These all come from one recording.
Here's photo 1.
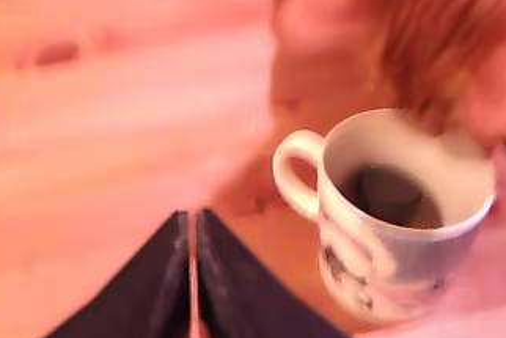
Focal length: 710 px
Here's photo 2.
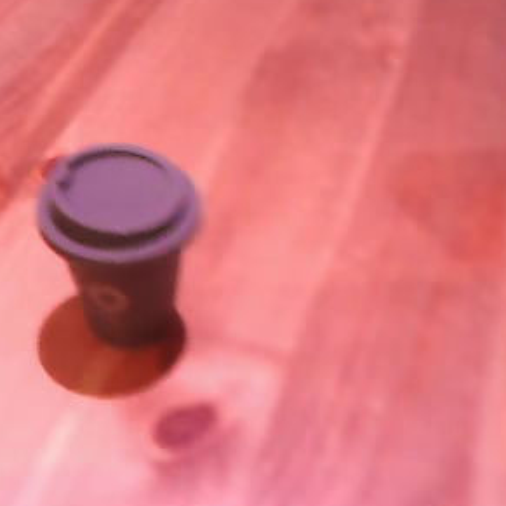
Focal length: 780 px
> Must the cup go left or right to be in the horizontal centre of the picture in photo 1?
left
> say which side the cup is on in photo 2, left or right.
left
